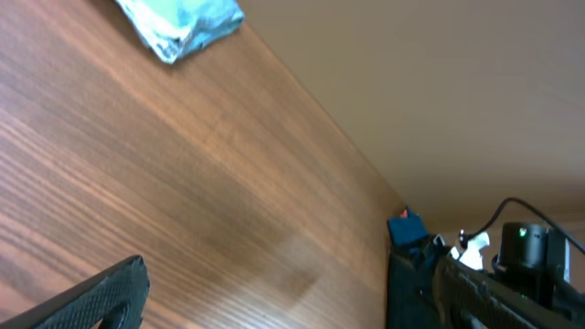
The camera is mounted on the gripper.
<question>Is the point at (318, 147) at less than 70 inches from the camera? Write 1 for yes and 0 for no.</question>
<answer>1</answer>
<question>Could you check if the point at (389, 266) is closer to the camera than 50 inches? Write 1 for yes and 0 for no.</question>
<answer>1</answer>
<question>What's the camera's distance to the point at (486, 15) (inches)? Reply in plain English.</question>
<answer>I'd say 21.9 inches.</answer>
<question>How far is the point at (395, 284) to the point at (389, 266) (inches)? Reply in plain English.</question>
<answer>2.1 inches</answer>
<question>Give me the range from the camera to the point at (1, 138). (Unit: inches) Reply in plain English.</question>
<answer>The camera is 11.5 inches from the point at (1, 138).</answer>
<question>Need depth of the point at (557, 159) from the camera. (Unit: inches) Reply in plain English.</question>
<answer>It's about 29.5 inches away.</answer>
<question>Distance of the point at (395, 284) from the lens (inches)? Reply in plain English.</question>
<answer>The camera is 29.9 inches from the point at (395, 284).</answer>
